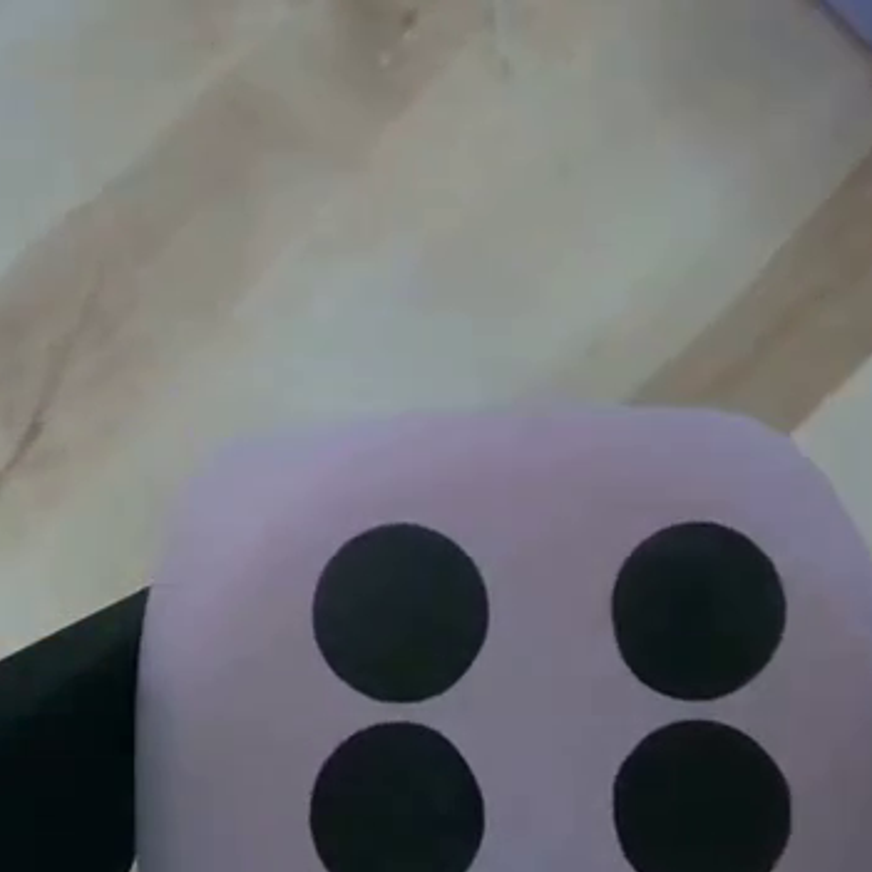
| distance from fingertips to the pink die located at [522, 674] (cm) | 4.0 |
